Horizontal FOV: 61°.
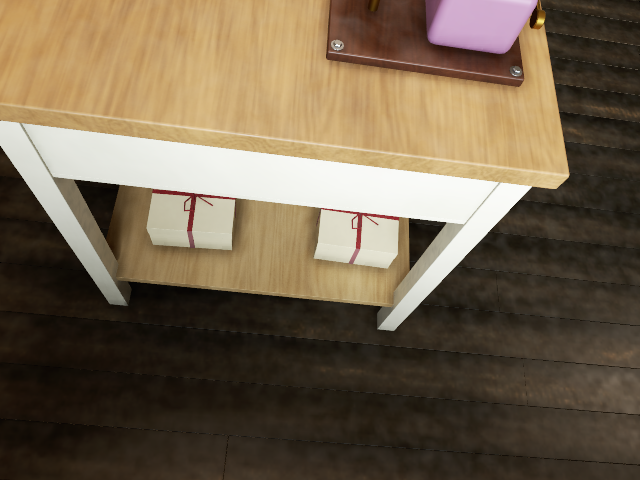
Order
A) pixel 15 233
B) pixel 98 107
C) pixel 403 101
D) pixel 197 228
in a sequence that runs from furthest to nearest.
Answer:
pixel 15 233, pixel 197 228, pixel 403 101, pixel 98 107

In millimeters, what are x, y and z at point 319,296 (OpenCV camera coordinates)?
(-1, 144, 1375)

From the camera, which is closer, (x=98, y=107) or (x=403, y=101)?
(x=98, y=107)

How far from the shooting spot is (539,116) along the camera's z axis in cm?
80.3

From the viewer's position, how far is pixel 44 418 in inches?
52.71

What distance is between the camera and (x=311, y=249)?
4.682 ft

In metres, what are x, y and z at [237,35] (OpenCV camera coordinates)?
(-0.121, -0.300, 0.790)

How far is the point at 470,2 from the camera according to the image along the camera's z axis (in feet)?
2.391

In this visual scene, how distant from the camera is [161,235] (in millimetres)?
1321

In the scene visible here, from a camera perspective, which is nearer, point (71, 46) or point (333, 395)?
point (71, 46)

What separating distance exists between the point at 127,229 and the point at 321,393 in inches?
26.35

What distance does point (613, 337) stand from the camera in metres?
1.643

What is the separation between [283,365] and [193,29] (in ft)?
3.119

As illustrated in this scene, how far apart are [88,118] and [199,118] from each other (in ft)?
0.468

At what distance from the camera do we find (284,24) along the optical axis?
812 millimetres

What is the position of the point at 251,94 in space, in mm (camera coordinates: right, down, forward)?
(-95, -202, 748)

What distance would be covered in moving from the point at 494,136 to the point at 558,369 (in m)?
1.058

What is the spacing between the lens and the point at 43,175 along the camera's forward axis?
873 millimetres

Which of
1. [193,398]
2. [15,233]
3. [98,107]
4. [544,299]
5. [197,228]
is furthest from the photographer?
[544,299]

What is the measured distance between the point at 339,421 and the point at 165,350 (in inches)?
19.79

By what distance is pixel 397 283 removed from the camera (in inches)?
55.87

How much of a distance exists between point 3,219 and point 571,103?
1971 millimetres

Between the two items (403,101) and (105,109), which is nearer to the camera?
(105,109)
